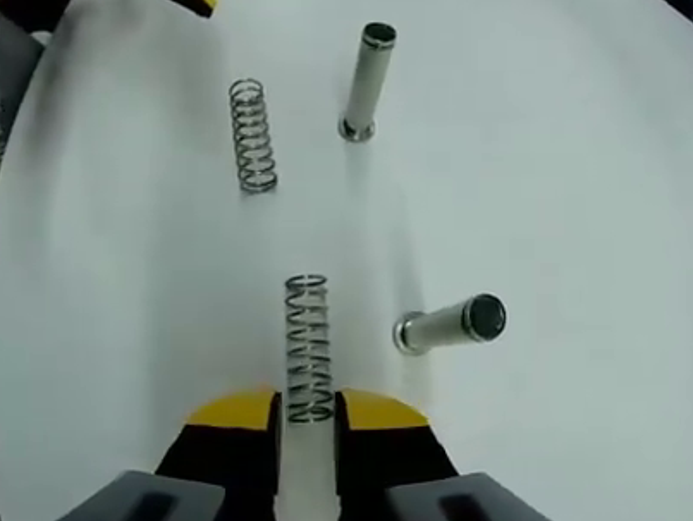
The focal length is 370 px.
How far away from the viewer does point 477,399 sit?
5.23 inches

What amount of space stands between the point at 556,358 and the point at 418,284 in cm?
7.7

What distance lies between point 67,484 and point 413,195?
0.641 feet

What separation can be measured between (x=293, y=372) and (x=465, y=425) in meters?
0.07

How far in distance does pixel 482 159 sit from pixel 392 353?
0.10 meters

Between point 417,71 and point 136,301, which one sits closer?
point 136,301

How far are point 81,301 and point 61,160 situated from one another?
7.5 centimetres

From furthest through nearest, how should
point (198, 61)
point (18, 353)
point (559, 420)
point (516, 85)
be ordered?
point (516, 85)
point (198, 61)
point (559, 420)
point (18, 353)

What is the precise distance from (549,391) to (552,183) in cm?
10.4

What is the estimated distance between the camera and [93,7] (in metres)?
0.17

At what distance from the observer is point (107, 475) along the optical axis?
0.335 ft

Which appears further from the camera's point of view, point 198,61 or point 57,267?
point 198,61

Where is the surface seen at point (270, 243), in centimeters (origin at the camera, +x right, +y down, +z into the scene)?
(-2.9, -0.7, 13.8)

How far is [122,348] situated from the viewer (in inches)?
4.64

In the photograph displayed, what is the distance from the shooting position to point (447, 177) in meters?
0.16

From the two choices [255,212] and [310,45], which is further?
[310,45]

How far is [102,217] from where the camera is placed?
0.13 metres

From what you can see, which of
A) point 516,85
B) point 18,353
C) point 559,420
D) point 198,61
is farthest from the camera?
point 516,85

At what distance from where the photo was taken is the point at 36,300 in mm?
115

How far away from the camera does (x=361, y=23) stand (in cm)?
18.1

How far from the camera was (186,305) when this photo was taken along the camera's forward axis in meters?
0.13

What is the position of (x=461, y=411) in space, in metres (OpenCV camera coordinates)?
(0.047, 0.060, 0.131)

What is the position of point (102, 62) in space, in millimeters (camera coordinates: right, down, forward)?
(-137, -114, 152)
